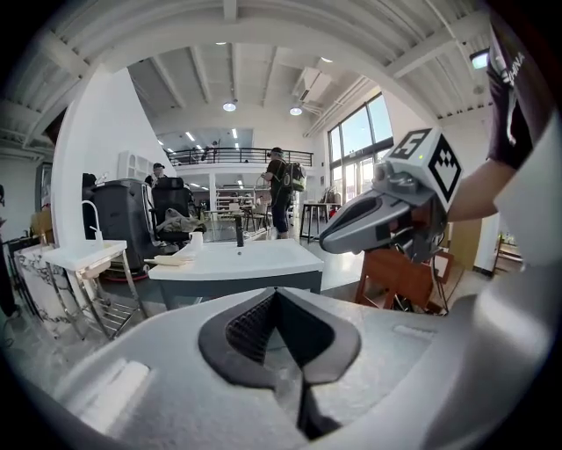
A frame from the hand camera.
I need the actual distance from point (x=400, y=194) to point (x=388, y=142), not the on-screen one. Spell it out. four hundred seventy-one centimetres
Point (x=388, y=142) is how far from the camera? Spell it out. two hundred eighty-five centimetres
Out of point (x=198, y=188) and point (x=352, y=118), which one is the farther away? point (x=198, y=188)
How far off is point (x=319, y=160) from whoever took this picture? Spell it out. six hundred one centimetres
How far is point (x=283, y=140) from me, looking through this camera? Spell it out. six hundred three centimetres
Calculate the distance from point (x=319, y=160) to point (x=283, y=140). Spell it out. two hundred six centimetres
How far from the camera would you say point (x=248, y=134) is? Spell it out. five hundred eighty-six centimetres
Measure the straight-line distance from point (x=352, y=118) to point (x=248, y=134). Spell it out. four hundred seventy-five centimetres
